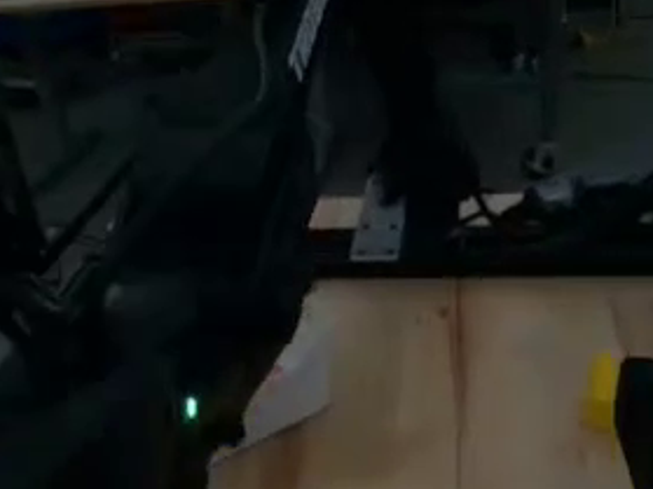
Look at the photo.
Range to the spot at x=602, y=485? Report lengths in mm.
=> ~514 millimetres
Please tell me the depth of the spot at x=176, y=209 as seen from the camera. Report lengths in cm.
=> ~31.9 centimetres
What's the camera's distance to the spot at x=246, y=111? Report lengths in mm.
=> ~335 millimetres
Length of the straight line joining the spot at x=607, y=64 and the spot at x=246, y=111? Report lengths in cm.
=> ~384.3 centimetres
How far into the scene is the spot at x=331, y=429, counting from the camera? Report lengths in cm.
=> ~59.2 centimetres
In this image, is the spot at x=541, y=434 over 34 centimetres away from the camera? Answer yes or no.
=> Yes
